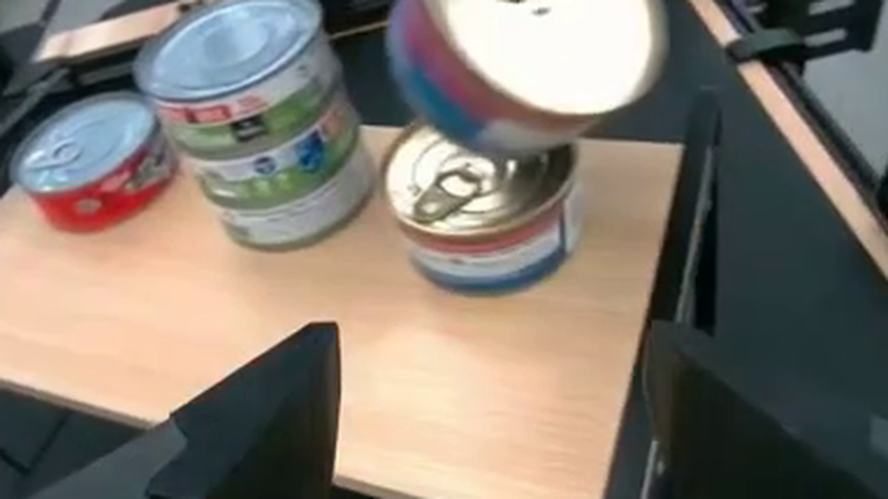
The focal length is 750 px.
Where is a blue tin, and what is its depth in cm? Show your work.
Position in the image: (481, 217)
Endpoints: (387, 200), (577, 226)
Apparent size = √((577 - 387)² + (226 - 200)²) = 192 px
Physical size ≈ 8.0 cm
Depth = focal length · physical size / apparent size = 750 · 8.0 / 192 = 31.2 cm
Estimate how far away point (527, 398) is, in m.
0.28
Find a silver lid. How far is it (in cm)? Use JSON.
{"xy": [564, 29], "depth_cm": 24.7}
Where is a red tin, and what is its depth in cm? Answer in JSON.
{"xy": [89, 158], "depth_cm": 41.4}
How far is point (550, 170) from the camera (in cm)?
30.6
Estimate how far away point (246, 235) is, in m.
0.37
